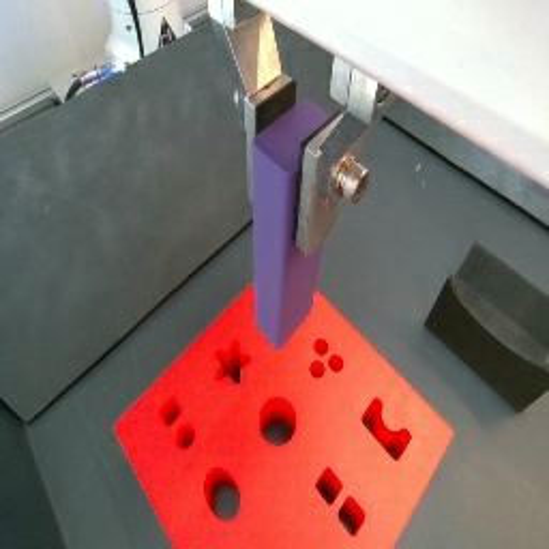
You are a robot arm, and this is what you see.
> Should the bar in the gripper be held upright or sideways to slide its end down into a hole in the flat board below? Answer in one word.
Upright
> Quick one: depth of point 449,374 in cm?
approximately 38.8 cm
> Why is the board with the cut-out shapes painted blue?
It's red, not blue.
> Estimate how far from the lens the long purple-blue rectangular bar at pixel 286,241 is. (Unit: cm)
approximately 14.8 cm
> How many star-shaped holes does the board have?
There is one star-shaped hole in the board.
